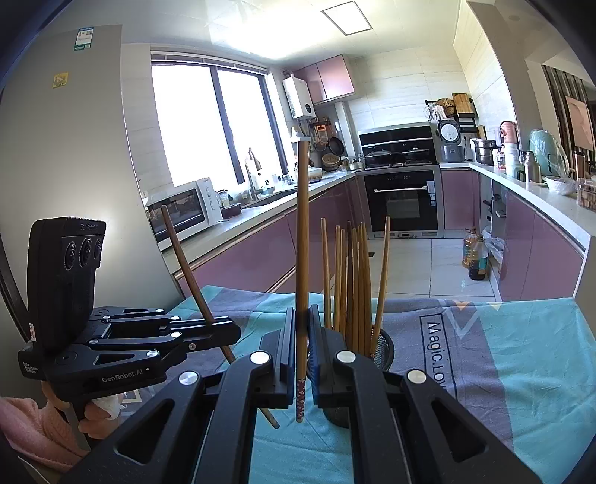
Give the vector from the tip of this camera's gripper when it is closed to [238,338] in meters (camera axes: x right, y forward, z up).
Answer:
(-0.048, 0.034, -0.025)

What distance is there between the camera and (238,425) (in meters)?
0.047

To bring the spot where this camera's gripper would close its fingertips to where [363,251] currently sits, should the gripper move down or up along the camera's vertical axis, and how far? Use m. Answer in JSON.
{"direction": "up", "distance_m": 0.044}

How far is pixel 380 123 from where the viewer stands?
2.309m

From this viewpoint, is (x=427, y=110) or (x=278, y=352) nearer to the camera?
(x=278, y=352)

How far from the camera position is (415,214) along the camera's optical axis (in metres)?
2.143

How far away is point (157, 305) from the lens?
56.2 centimetres

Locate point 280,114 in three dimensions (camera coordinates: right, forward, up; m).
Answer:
(-0.213, 2.167, 1.587)

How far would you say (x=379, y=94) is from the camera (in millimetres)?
2126

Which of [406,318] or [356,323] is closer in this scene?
[356,323]

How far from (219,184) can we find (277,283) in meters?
1.010

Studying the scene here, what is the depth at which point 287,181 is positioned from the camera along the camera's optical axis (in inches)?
90.56

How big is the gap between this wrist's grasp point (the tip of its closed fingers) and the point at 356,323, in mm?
116

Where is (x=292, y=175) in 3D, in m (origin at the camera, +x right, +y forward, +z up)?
(-0.074, 2.322, 0.884)

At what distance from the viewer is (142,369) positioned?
0.307 ft

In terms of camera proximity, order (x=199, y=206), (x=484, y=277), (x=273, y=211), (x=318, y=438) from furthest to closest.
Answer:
1. (x=484, y=277)
2. (x=273, y=211)
3. (x=199, y=206)
4. (x=318, y=438)

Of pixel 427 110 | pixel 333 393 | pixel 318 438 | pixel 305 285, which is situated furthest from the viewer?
pixel 427 110

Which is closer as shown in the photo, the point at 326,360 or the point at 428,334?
the point at 326,360

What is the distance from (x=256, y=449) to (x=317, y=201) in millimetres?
1537

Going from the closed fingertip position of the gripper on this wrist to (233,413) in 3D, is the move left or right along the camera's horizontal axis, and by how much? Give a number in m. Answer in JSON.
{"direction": "left", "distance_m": 0.020}

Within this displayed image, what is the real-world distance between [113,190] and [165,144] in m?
1.082

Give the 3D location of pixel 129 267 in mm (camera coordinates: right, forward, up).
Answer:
(-460, 490, -26)

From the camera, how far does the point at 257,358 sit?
3.04 inches

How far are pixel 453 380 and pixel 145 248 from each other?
728 millimetres

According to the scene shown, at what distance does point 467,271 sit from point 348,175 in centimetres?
139.4

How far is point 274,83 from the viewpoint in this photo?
2.004m

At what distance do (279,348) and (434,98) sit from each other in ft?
9.836
